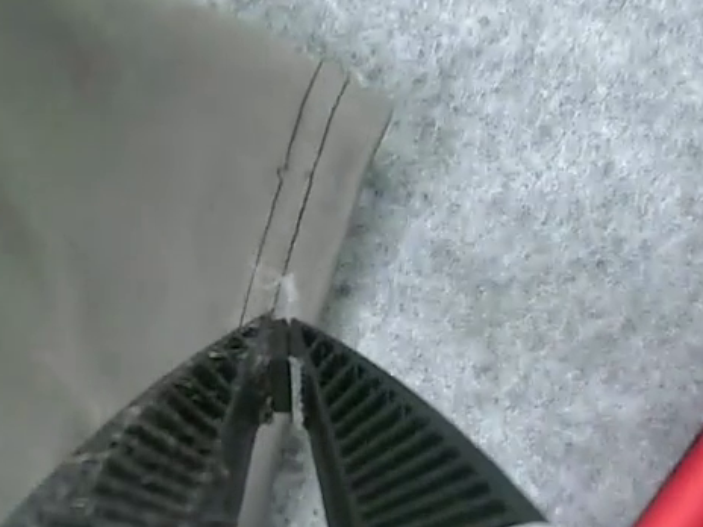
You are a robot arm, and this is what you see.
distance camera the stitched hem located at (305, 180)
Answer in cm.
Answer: around 16.7 cm
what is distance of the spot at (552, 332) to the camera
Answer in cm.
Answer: around 19.4 cm
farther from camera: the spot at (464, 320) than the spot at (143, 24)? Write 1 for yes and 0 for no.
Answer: 1
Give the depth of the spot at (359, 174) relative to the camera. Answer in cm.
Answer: around 16.9 cm
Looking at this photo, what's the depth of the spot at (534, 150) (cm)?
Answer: around 18.1 cm
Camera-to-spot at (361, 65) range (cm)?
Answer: around 17.2 cm
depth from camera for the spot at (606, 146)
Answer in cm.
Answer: around 18.3 cm
